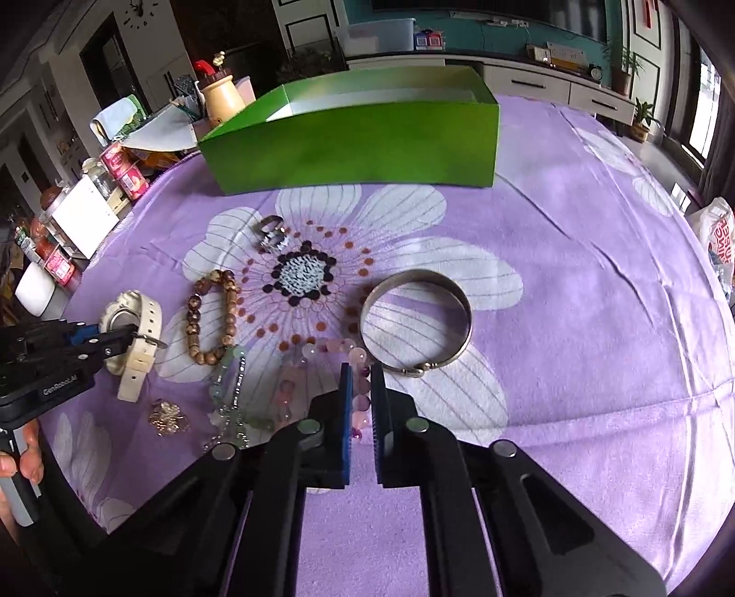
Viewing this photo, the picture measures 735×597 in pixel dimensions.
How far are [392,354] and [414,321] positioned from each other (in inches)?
0.87

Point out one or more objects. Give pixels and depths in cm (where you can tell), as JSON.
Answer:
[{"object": "brown bead bracelet", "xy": [214, 316]}, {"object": "gold trinket", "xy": [168, 418], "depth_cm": 12.6}, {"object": "pink bead bracelet", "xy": [319, 349]}, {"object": "open green box", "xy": [359, 146], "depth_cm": 20.2}, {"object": "silver bangle", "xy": [415, 316]}, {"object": "plastic bag", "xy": [718, 239]}]

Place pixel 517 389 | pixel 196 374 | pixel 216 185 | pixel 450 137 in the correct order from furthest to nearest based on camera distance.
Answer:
pixel 216 185 > pixel 450 137 > pixel 196 374 > pixel 517 389

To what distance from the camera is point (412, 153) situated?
198 millimetres

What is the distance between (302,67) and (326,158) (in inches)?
74.99

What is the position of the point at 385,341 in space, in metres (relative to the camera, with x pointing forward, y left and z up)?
(0.145, -0.011, -0.022)

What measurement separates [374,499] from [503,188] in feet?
0.78

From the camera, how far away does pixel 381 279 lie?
0.556 ft

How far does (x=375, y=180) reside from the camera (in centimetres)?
22.8

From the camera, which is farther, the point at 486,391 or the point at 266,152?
the point at 266,152

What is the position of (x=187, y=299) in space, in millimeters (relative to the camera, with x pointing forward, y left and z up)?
(190, 137, 0)

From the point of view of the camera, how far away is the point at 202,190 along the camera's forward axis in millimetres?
302

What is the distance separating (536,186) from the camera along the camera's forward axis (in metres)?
0.20

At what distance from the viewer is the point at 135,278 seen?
22.5cm

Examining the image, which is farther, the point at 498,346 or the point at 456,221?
the point at 456,221

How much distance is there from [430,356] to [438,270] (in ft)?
0.18

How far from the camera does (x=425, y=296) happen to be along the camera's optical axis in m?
0.16

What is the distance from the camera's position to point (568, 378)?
4.41 inches
